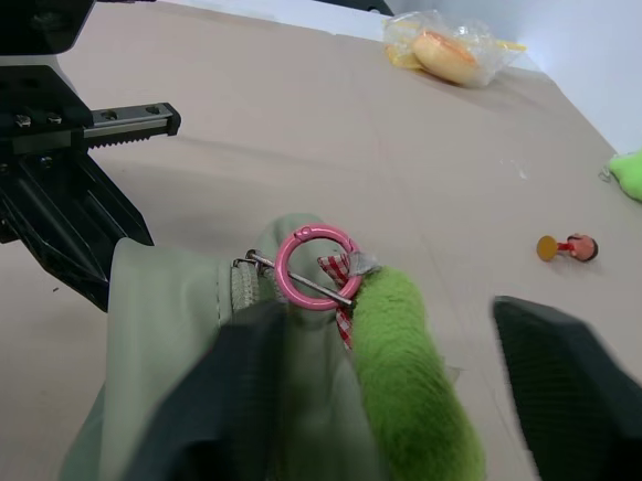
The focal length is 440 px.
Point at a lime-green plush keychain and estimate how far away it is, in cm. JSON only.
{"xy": [425, 436], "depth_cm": 8.3}
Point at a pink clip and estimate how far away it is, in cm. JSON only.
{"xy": [311, 232], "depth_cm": 11.8}
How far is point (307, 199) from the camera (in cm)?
38.4
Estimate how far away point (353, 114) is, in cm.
49.8
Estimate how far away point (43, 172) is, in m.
0.148
